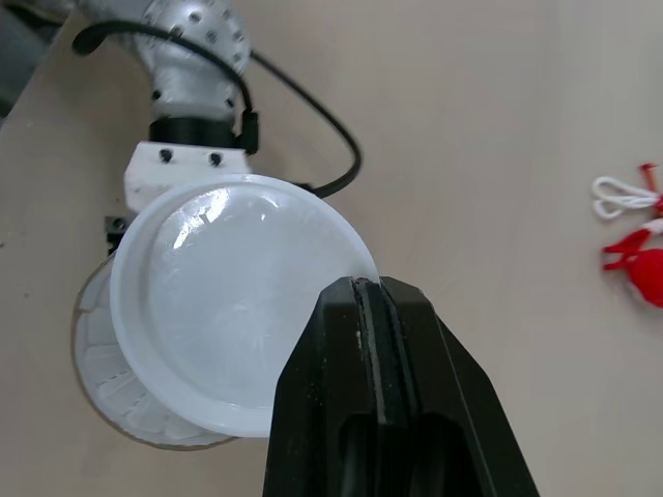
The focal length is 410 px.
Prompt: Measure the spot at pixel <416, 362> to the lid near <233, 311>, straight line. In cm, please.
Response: Measured point to point, the spot at pixel <416, 362> and the lid near <233, 311> are 6.2 centimetres apart.

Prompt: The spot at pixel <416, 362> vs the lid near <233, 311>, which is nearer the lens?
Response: Out of the spot at pixel <416, 362> and the lid near <233, 311>, closest to the camera is the spot at pixel <416, 362>.

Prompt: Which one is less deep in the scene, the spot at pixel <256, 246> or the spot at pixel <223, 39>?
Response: Checking the spot at pixel <256, 246> against the spot at pixel <223, 39>, the one with less depth is the spot at pixel <256, 246>.

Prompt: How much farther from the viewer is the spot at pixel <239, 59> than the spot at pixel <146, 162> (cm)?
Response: The range offset of the spot at pixel <239, 59> beyond the spot at pixel <146, 162> is 5.2 centimetres.

